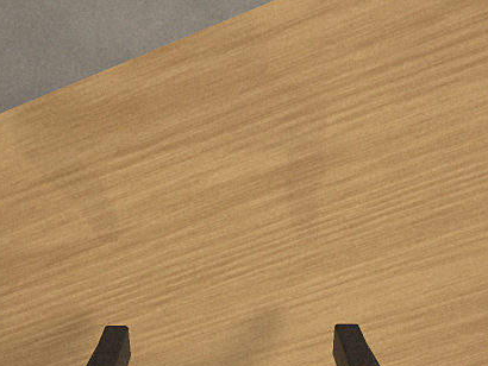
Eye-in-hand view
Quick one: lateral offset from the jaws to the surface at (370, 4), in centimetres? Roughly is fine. It comes to 5 cm right.
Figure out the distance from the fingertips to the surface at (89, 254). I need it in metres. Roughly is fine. It measures 0.08 m.
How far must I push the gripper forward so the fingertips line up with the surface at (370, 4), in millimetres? That'd be 43 mm.
